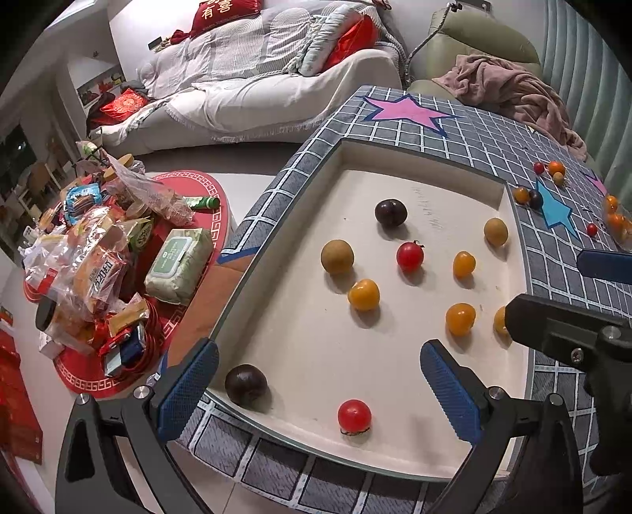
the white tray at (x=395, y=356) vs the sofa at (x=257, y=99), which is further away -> the sofa
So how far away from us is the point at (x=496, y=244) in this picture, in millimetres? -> roughly 190 mm
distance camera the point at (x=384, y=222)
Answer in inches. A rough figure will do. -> roughly 8 in
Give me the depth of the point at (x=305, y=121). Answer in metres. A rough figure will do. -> roughly 0.94 m
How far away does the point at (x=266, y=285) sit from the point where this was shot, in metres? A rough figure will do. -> roughly 0.19 m
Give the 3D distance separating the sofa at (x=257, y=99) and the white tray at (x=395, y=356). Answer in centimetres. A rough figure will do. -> roughly 120 cm
